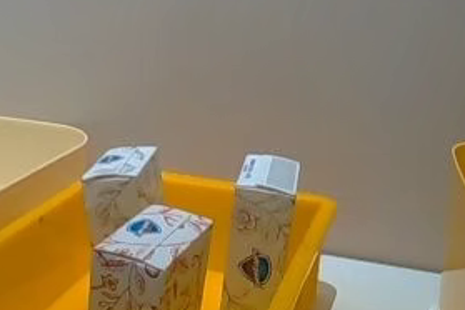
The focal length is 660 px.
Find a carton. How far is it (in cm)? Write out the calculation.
Position in the image: (267, 182)
Edge pixels: (230, 241), (285, 248)
Size in the image = √((285 - 230)² + (248 - 241)²) = 55 px
True size ≈ 3.2 cm
Depth = focal length · true size / size in the image = 660 · 3.2 / 55 = 38.4 cm
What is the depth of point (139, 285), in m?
0.284
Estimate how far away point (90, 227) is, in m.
0.393
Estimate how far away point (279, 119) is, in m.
0.511
